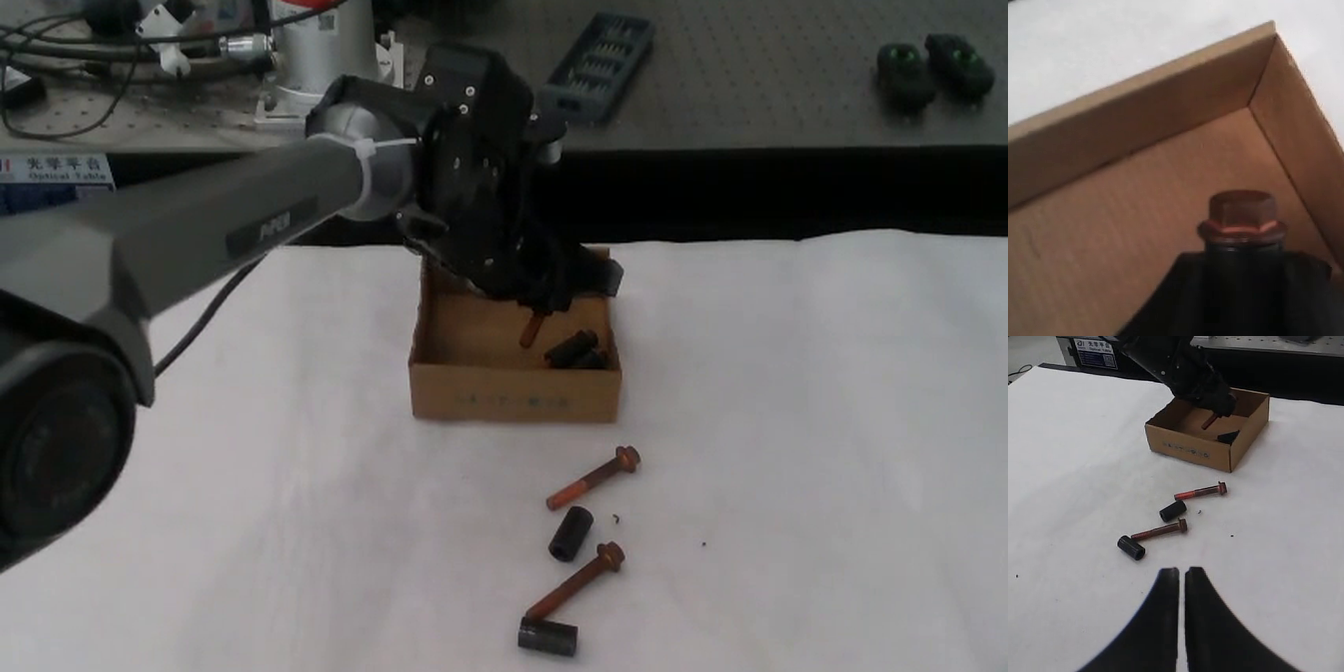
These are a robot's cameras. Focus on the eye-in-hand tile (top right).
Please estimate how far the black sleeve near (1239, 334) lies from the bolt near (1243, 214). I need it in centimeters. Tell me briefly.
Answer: About 2.4 centimetres.
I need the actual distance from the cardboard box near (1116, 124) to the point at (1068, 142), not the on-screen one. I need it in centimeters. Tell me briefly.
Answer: Straight line: 1.4 centimetres.
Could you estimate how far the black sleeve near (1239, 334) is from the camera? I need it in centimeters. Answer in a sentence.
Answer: It's roughly 10.1 centimetres from the lens.
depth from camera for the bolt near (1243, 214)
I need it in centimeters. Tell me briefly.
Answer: 10.4 centimetres from the camera.
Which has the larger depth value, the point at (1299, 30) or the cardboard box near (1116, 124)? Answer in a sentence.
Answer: The point at (1299, 30) is the farther one.
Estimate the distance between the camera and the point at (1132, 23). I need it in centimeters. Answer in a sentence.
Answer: The depth is 18.7 centimetres.
